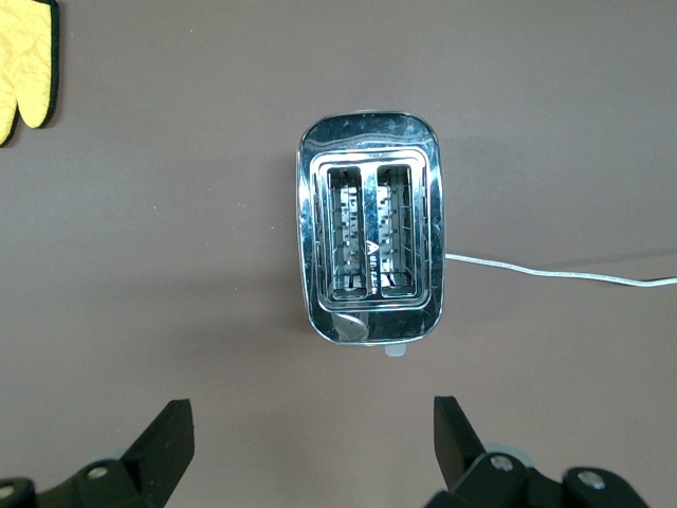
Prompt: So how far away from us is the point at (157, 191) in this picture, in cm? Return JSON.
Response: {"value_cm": 61.7}

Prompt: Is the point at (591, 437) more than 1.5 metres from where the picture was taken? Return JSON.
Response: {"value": false}

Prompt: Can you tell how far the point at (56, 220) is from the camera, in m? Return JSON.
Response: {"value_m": 0.627}

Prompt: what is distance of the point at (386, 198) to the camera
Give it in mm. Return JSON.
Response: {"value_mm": 476}

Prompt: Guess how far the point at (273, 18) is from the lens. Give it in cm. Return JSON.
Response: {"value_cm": 58.1}

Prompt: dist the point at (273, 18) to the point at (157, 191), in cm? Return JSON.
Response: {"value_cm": 30.4}

